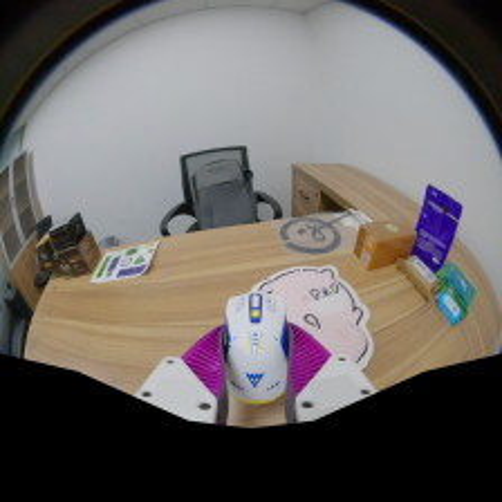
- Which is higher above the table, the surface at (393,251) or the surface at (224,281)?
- The surface at (393,251).
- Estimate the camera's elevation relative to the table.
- Roughly 26.9 cm.
